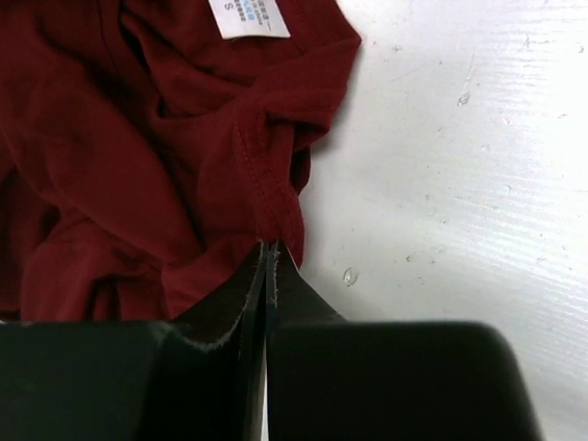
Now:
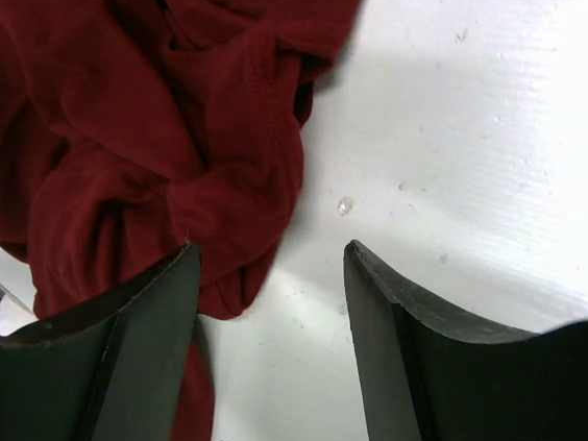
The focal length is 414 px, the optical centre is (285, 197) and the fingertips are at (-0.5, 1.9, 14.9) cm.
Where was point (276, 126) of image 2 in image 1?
[272, 204]
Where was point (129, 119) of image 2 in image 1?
[119, 192]
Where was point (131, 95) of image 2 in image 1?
[120, 166]
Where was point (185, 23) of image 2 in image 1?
[172, 90]
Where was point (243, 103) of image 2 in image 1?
[236, 178]
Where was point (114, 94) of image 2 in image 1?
[101, 165]
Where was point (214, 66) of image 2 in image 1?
[205, 133]
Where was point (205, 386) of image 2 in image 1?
out of view
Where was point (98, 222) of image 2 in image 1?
[92, 299]
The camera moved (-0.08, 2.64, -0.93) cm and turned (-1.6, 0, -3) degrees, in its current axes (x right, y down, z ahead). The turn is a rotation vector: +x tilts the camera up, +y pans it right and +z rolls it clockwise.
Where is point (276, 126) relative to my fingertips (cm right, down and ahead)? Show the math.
Match in image 1: (272, 204)
Lens distortion: small
With the camera's turn undone = (272, 204) rotated by (1.6, 0, 3) degrees = (272, 192)
Disparity in y = 192 − 126 = 66 px
Pixels from centre = 192 − 197 = -5 px
Depth = (focal length × move down − pixels from centre × move ahead) ÷ disparity = (414 × 2.64 − (-5) × (-0.93)) ÷ 66 = (1092.96 − 4.65) ÷ 66 = 1088.31 ÷ 66 = 16.5 cm
Right of the camera = (x − centre x) × depth ÷ focal length = (276 − 285) × 16.5 ÷ 414 = -0.4 cm
Down from the camera = (y − centre y) × depth ÷ focal length = (126 − 197) × 16.5 ÷ 414 = -2.8 cm
Offset = (right, down, depth) − fingertips = (-0.4, -2.8, 16.5) − (-0.5, 1.9, 14.9) = (0.1, -4.7, 1.6) cm
Would closing now pinch that exact spot? no
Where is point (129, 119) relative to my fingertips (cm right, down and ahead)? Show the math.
Match in image 1: (119, 192)
Lens distortion: small
With the camera's turn undone = (119, 192) rotated by (1.6, 0, 3) degrees = (120, 172)
Disparity in y = 172 − 119 = 53 px
Pixels from centre = 172 − 197 = -25 px
Depth = (focal length × move down − pixels from centre × move ahead) ÷ disparity = (414 × 2.64 − (-25) × (-0.93)) ÷ 53 = (1092.96 − 23.25) ÷ 53 = 1069.71 ÷ 53 = 20.2 cm
Right of the camera = (x − centre x) × depth ÷ focal length = (129 − 285) × 20.2 ÷ 414 = -7.6 cm
Down from the camera = (y − centre y) × depth ÷ focal length = (119 − 197) × 20.2 ÷ 414 = -3.8 cm
Offset = (right, down, depth) − fingertips = (-7.6, -3.8, 20.2) − (-0.5, 1.9, 14.9) = (-7.1, -5.7, 5.3) cm
Would closing now pinch that exact spot? no
